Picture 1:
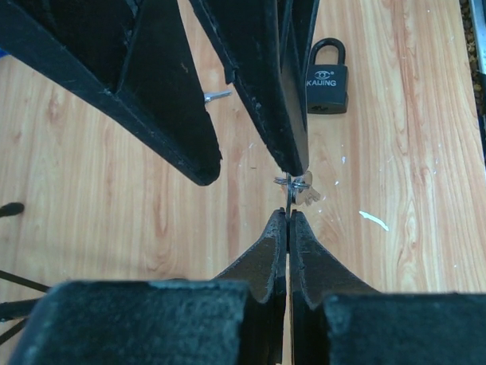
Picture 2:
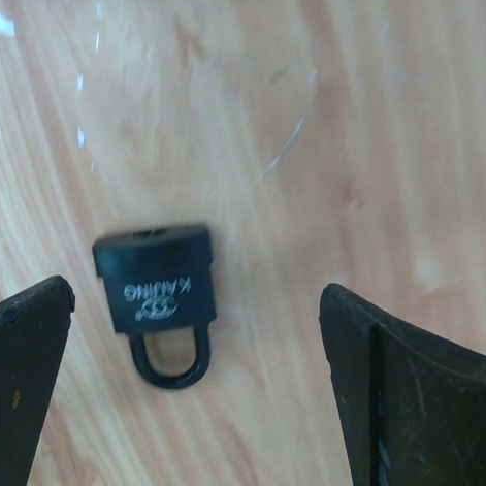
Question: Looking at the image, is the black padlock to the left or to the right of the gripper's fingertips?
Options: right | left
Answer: left

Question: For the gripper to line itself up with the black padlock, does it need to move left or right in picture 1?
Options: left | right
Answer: right

